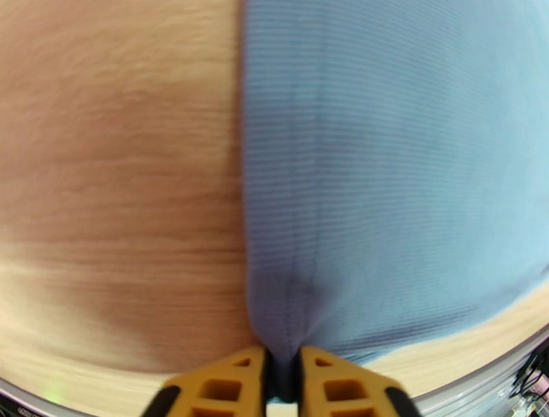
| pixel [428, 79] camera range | 6.7 cm. |
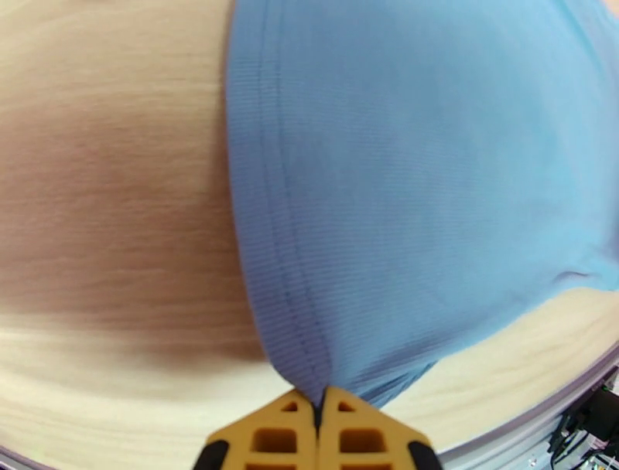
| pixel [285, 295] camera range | 11.2 cm. |
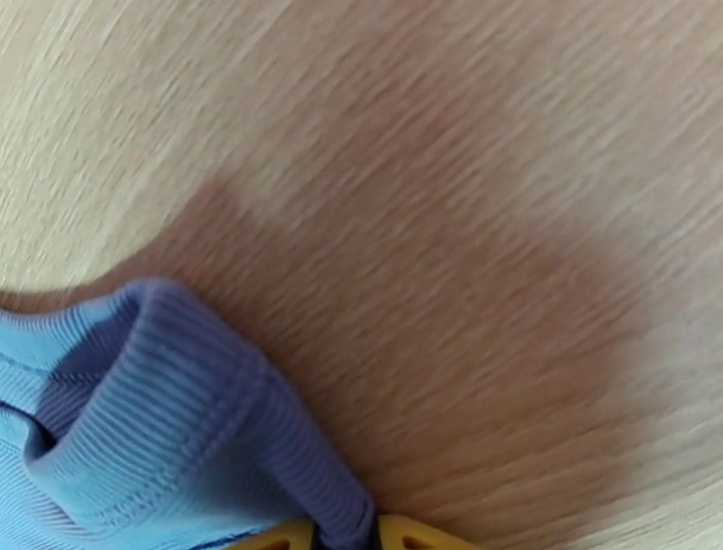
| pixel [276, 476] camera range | 7.9 cm. |
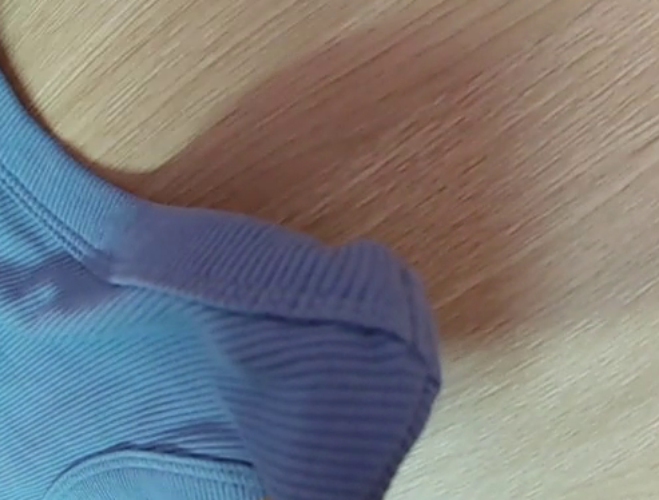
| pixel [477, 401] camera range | 11.8 cm. |
